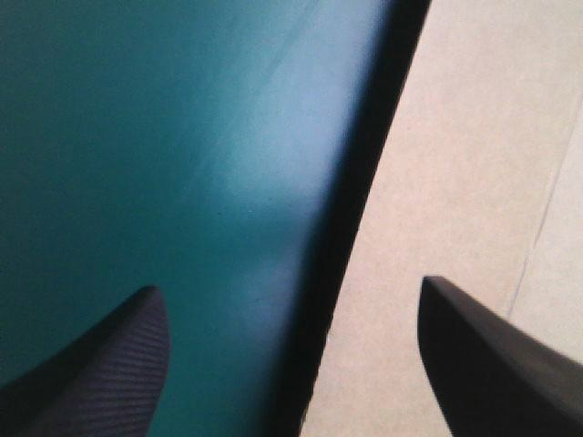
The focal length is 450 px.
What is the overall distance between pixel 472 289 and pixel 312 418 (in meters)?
0.10

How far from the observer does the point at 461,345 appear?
9.4cm

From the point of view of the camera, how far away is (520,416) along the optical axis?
72mm

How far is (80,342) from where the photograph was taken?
0.09m

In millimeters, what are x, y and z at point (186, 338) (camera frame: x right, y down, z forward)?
(-43, 61, 194)

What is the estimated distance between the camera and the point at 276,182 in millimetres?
196

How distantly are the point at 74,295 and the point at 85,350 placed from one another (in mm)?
110

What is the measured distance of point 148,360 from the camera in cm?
10.3

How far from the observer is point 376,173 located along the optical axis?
7.93 inches

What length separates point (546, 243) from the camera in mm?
228

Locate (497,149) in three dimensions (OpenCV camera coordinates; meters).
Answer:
(0.100, -0.022, 0.216)

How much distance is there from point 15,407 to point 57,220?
0.411 feet

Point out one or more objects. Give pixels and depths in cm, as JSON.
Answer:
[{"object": "box", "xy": [475, 182], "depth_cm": 21.4}]

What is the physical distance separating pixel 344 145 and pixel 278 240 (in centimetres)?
5.2

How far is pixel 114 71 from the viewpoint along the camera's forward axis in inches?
7.05
